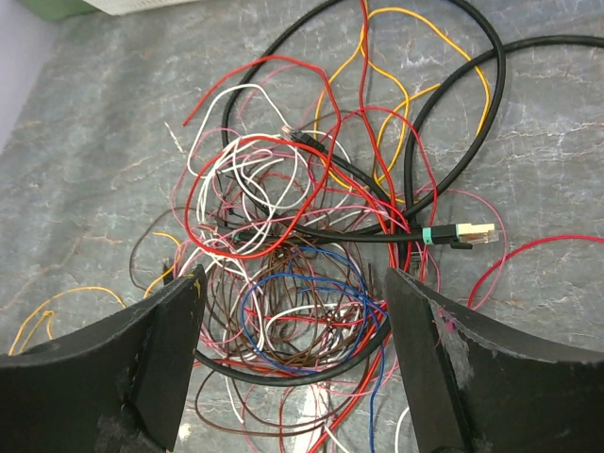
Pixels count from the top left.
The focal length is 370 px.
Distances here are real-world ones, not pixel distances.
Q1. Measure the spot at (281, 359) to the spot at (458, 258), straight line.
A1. Somewhere around 14.9 cm.

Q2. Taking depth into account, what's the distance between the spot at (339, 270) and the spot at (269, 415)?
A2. Straight line: 12.4 cm.

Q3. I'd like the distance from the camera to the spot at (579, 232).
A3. It's roughly 23.5 cm from the lens.

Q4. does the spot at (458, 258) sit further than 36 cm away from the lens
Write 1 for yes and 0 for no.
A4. 0

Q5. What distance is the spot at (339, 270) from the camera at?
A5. Roughly 29.4 cm from the viewpoint.

